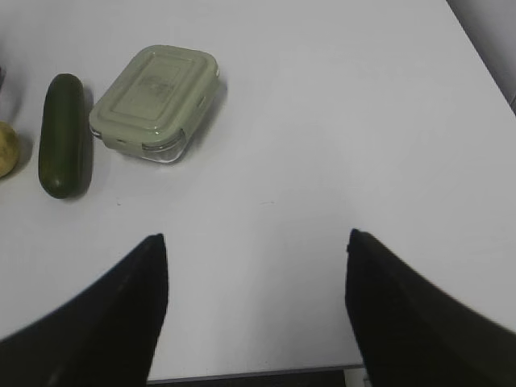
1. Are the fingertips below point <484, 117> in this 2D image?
yes
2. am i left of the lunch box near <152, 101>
no
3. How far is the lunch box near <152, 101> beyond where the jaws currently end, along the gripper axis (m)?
roughly 0.30 m
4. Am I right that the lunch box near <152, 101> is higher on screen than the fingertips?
yes
